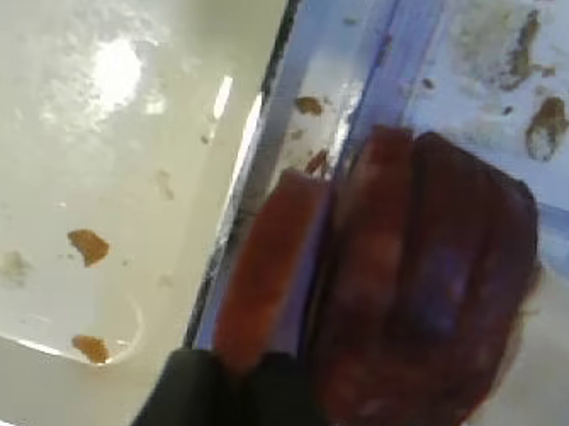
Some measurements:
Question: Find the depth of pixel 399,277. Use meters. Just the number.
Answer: 0.149

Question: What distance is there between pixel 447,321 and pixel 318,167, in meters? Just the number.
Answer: 0.065

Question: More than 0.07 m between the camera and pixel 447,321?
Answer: Yes

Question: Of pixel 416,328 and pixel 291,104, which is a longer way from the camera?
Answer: pixel 291,104

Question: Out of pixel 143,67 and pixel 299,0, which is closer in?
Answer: pixel 299,0

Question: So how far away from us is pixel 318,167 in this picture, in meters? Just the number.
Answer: 0.206

